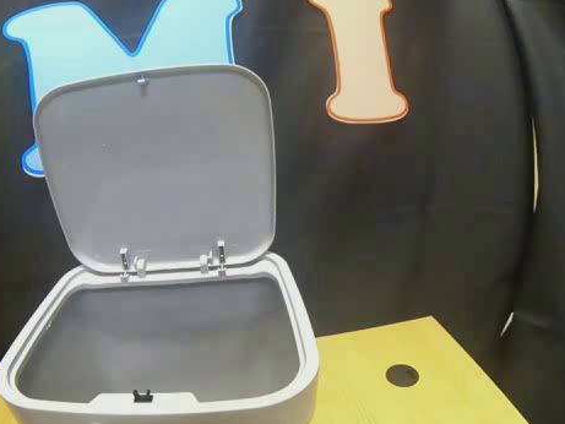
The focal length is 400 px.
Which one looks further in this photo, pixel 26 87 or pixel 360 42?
pixel 360 42

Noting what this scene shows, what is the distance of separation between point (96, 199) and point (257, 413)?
21.7 centimetres

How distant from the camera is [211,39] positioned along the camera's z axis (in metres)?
0.50

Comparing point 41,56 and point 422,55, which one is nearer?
point 41,56

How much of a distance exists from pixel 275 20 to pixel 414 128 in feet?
1.00

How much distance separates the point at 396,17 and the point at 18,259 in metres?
0.76

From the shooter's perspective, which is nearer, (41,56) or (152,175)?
(152,175)

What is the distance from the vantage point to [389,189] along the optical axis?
0.66 m

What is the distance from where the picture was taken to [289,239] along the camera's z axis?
622mm

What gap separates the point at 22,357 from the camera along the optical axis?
0.19 meters

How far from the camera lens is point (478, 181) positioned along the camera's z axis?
27.34 inches

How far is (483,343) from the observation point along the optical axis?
31.20 inches

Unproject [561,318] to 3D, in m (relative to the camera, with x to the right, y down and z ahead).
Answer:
(0.586, 0.209, 0.628)

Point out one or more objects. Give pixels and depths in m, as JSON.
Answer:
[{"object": "bin", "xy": [158, 420], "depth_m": 0.163}]

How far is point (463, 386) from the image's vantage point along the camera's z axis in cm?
50.1

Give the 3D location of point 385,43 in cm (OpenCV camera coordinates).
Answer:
(18.0, -32.8, 59.4)

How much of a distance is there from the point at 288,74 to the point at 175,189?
35.7 cm

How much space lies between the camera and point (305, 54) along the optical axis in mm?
559
